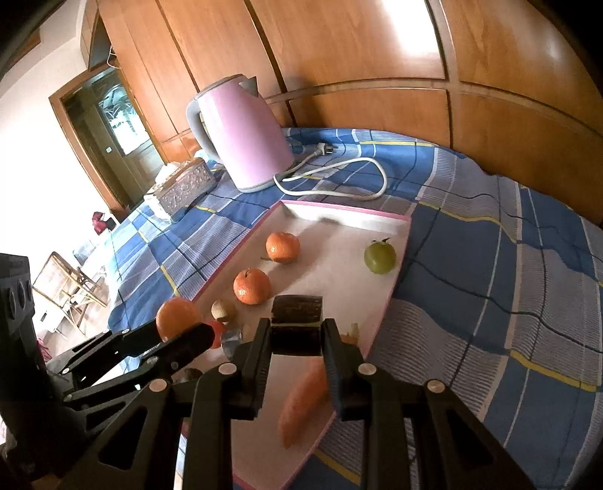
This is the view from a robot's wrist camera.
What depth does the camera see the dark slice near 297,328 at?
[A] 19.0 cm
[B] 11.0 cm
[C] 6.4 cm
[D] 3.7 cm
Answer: [B]
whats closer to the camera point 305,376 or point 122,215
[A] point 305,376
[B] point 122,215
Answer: [A]
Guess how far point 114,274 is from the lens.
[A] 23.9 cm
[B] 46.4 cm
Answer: [B]
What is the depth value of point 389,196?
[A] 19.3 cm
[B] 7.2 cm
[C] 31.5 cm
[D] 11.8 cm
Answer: [C]
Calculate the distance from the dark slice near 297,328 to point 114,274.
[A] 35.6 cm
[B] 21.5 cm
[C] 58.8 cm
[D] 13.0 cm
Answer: [C]
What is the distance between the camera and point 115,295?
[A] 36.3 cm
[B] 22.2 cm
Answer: [A]
